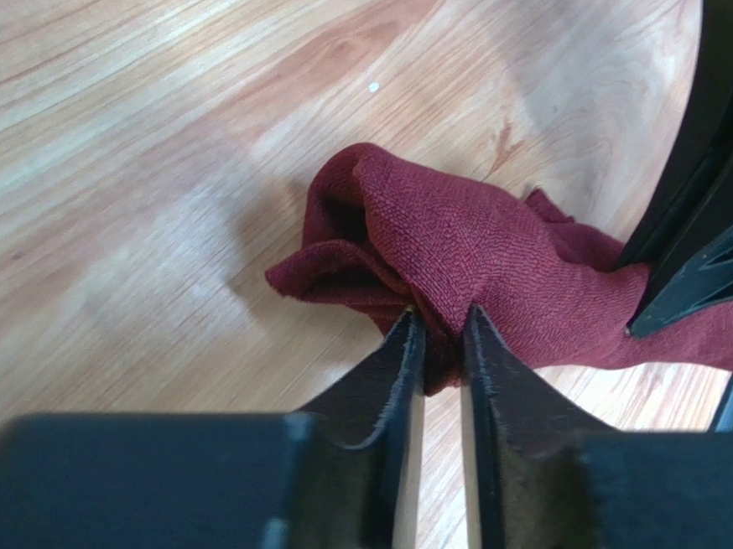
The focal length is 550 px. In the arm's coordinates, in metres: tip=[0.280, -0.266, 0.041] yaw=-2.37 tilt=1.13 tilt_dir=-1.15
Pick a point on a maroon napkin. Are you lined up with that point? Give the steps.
Maroon napkin: at (423, 237)
Spot straight below the gripper: (383, 322)
Offset right in the image ~ -0.017 m (measured parallel to the ground, though from here the point appears right of the landing spot)
Offset up in the image ~ 0.020 m
Image right, in the arm's axes = (cos(yaw), sin(yaw)) = (cos(-2.37), sin(-2.37)) = (-0.717, -0.697)
Image up, in the arm's axes = (-sin(yaw), cos(yaw)) = (0.697, -0.717)
Move = offset right * image right + offset up * image up = -0.017 * (-0.717, -0.697) + 0.020 * (0.697, -0.717) = (0.026, -0.002) m
Goal = tip + move = (0.280, -0.266) + (0.026, -0.002) = (0.306, -0.268) m
Distance to move = sqrt(0.026**2 + (-0.002)**2) = 0.026 m
Lined up (within 0.02 m)? 0.026 >= 0.02, so no
